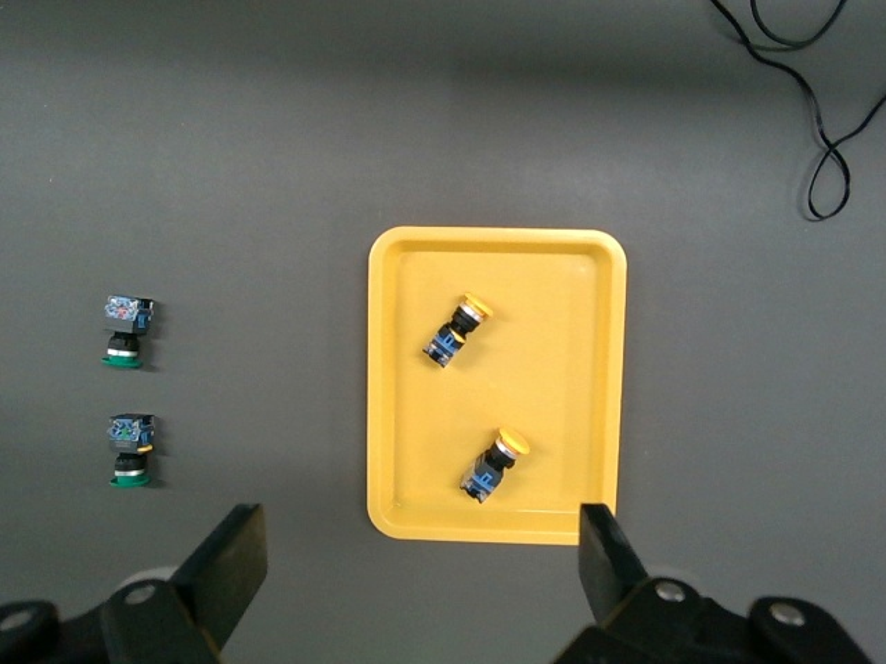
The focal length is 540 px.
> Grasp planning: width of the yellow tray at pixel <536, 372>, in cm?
27 centimetres
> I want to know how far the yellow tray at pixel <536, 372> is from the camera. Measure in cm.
59 centimetres
